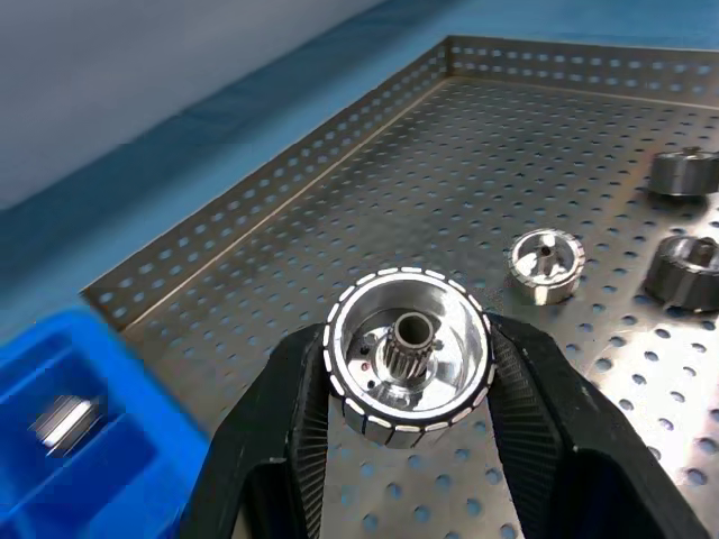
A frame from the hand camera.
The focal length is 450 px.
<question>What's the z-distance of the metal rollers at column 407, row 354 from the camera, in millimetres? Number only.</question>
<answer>93</answer>
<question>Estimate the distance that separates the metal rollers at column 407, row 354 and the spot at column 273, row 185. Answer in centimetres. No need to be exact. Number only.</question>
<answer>27</answer>
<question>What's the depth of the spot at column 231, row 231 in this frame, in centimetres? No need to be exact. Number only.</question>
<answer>32</answer>
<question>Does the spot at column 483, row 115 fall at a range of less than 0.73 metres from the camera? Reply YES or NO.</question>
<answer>YES.</answer>
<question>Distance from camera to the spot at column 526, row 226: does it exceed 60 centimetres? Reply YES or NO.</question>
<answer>NO.</answer>
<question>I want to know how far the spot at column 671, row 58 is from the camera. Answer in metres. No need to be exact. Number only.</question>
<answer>0.33</answer>
